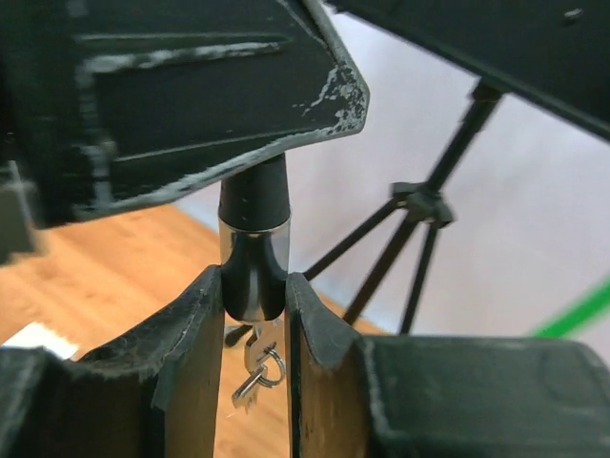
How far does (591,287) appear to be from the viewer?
591mm

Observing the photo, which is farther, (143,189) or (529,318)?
(529,318)

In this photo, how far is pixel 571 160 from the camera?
0.545 m

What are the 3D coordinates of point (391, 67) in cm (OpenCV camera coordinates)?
(11.8, -22.4, 57.6)

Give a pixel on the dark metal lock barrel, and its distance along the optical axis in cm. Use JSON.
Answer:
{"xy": [254, 239], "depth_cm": 11.4}

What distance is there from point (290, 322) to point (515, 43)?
0.310 meters

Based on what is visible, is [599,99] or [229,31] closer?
[229,31]

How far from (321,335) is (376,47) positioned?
567mm

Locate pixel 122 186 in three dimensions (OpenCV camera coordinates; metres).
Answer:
(-0.031, -0.007, 0.067)

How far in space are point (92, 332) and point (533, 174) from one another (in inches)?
23.94

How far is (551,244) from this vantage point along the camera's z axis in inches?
23.22

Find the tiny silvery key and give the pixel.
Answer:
(257, 367)

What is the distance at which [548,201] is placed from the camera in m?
0.572

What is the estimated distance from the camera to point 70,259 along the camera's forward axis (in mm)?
570

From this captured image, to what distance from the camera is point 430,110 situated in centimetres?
57.8

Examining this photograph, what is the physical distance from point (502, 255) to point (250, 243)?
58.8cm

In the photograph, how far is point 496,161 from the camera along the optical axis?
57.7 centimetres

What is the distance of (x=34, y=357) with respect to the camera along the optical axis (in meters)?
0.033

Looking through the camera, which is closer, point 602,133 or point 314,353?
point 314,353
